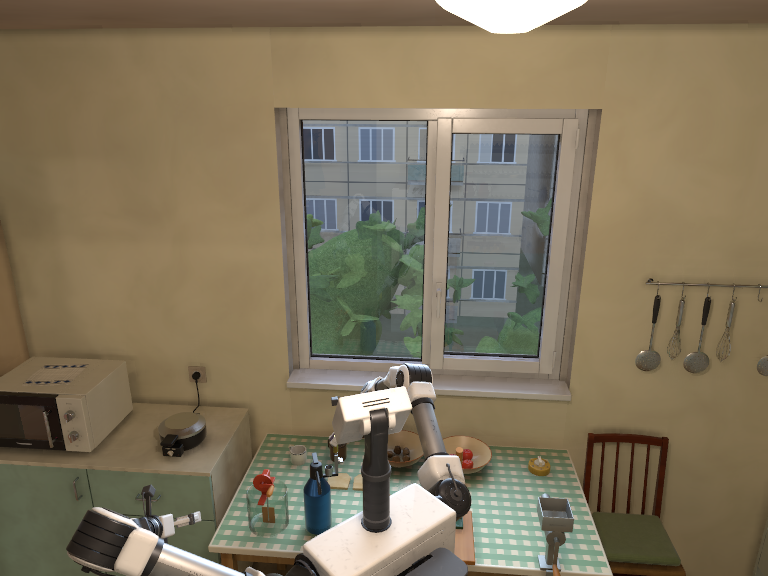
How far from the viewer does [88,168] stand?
2.52m

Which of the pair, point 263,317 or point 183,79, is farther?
point 263,317

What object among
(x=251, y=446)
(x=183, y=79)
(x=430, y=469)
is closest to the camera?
(x=430, y=469)

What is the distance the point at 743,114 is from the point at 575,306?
0.98m

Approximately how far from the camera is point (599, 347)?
2.57 metres

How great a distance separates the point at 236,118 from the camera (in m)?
2.39

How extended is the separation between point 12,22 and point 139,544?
2016 millimetres

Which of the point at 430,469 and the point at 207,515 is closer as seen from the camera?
the point at 430,469

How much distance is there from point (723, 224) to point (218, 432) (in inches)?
91.26

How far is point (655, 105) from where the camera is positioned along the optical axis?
223.0 centimetres

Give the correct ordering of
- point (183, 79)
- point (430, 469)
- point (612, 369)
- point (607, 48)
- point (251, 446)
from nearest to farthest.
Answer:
point (430, 469)
point (607, 48)
point (183, 79)
point (612, 369)
point (251, 446)

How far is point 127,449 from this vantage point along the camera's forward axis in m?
2.48

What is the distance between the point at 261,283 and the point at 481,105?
1215 mm

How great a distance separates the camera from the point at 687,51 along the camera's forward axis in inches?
85.08

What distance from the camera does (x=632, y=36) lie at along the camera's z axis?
7.094 feet

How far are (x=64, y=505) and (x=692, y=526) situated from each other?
288.3 cm

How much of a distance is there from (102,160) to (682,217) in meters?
2.44

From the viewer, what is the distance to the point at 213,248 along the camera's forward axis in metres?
2.59

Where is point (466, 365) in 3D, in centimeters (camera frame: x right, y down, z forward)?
(38.7, 36.4, 272.3)

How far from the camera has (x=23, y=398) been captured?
2.38 m

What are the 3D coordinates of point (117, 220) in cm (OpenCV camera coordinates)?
(-118.7, -30.1, 258.6)

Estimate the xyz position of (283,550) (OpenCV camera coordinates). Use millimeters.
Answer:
(-359, 937, 2073)
